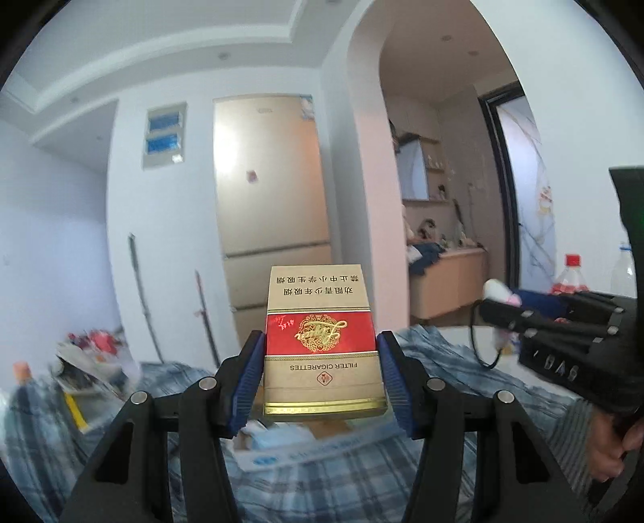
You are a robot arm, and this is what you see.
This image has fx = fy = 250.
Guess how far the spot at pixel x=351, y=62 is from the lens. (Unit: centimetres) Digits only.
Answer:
118.9
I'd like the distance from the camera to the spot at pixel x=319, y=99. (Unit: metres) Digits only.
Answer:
1.624
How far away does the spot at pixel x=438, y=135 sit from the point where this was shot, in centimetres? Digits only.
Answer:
194.3
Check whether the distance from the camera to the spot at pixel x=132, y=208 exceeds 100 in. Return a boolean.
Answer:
False
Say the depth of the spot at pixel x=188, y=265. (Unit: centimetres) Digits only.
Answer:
146.7
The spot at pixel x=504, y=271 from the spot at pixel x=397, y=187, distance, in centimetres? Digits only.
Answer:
120.3
